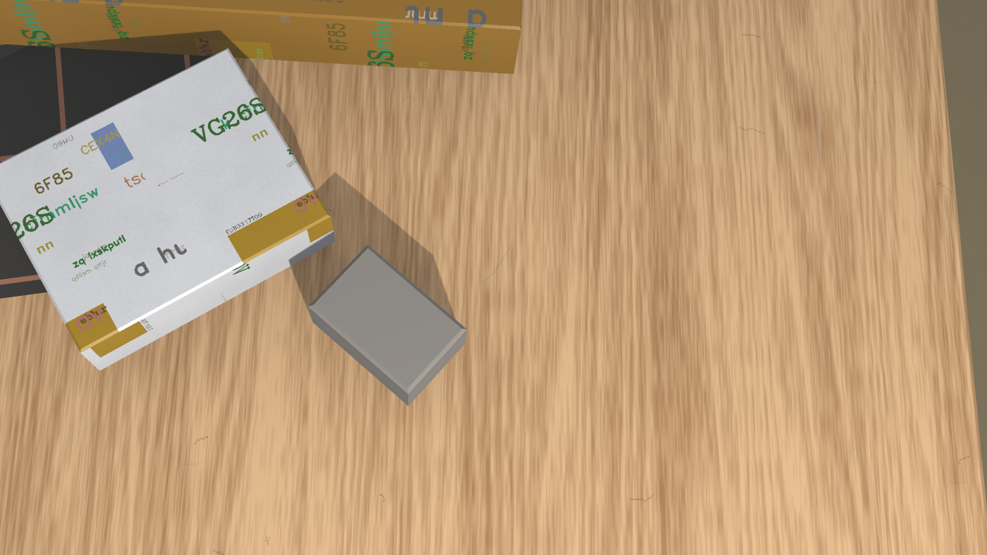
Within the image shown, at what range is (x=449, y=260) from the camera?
43.1 centimetres

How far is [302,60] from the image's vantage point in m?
0.45

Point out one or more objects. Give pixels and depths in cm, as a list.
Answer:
- box (161,208): 40.1 cm

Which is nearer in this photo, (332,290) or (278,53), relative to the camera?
(332,290)

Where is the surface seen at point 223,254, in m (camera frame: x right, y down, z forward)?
(-0.086, -0.007, 0.398)

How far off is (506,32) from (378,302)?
0.332ft

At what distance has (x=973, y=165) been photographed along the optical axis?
1.35 metres

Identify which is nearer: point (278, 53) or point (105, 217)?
point (105, 217)

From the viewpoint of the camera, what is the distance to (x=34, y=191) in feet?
1.31

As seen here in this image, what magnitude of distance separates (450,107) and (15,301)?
162 mm

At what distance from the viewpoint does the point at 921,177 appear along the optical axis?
0.45m

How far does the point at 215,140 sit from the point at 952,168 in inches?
10.23

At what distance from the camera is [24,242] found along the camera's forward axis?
0.40 m

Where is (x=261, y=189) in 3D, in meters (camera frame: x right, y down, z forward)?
(-0.075, -0.028, 0.405)

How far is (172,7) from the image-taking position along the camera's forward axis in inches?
16.29

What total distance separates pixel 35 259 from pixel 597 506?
19.5 cm

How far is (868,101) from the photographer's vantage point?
458 mm
